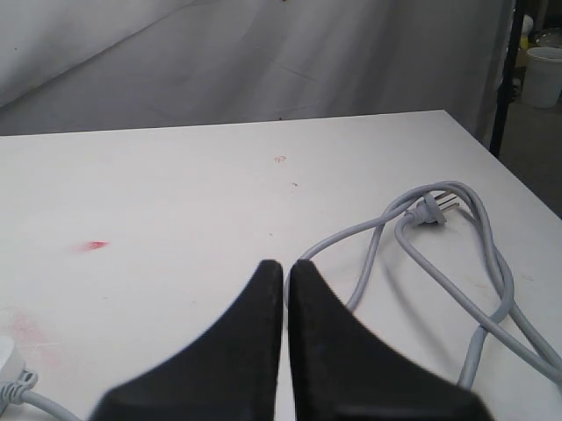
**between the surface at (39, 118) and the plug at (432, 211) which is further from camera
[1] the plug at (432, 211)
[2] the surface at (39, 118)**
[2]

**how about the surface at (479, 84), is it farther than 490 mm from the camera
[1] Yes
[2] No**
[1]

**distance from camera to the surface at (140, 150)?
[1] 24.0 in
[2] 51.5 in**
[1]

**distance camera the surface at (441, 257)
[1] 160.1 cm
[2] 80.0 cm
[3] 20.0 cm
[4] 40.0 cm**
[4]

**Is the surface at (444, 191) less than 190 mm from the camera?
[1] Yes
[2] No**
[2]

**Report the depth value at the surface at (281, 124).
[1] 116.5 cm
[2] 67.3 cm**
[2]

